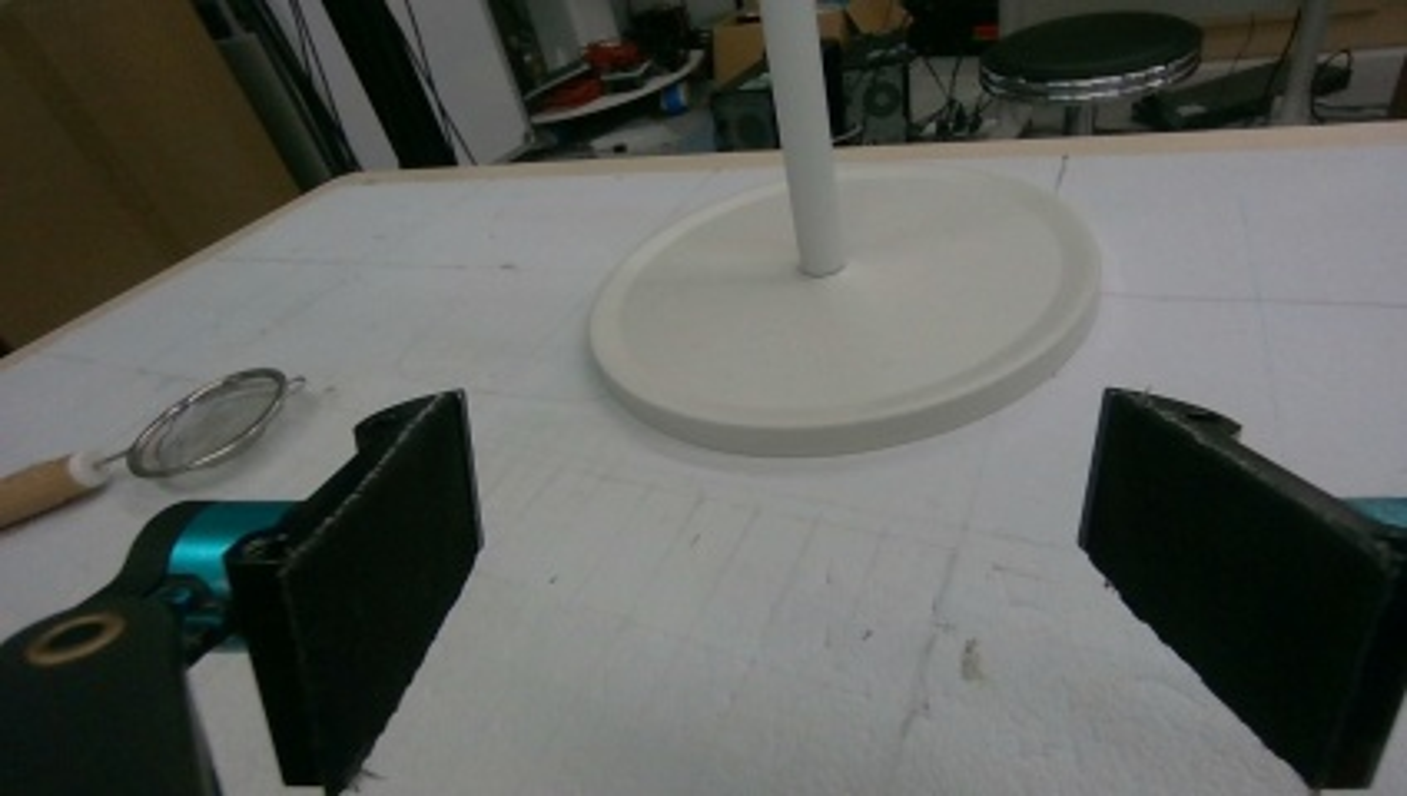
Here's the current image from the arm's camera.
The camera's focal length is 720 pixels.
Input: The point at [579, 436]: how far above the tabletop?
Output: It's 0.0 centimeters up.
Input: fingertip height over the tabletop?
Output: I'd estimate 8.7 centimeters.
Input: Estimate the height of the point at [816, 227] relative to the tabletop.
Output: Its height is 3.3 centimeters.
